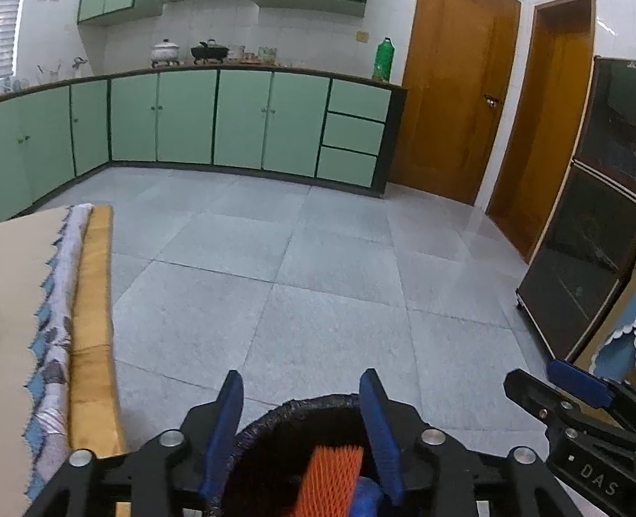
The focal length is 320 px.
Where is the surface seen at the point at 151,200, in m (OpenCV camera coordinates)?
(-0.918, -0.346, 1.586)

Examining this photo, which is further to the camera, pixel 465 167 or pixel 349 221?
pixel 465 167

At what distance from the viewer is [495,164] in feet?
7.536

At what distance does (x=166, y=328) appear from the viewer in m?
0.835

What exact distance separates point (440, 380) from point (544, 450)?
1.394 feet

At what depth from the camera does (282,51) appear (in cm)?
208.0

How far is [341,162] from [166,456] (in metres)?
2.059

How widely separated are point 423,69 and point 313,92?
99.6 cm

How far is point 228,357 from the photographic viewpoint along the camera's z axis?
792 mm

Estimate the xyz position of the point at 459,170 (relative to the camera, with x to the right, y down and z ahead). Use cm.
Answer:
(118.8, -76.2, 243.1)

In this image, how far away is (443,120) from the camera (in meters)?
2.246

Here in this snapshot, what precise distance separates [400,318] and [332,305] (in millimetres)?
242

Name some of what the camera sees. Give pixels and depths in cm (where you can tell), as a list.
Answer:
- folded cloth (55, 335): 16.4 cm
- orange foam net (327, 494)
- black-lined trash bin (251, 495): 34.9 cm

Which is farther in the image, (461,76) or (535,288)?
(461,76)

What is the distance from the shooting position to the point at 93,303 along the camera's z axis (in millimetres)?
221

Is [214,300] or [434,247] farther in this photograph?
[434,247]

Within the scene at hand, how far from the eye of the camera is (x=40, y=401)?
12.0cm

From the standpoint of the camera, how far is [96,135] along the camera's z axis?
5.940ft
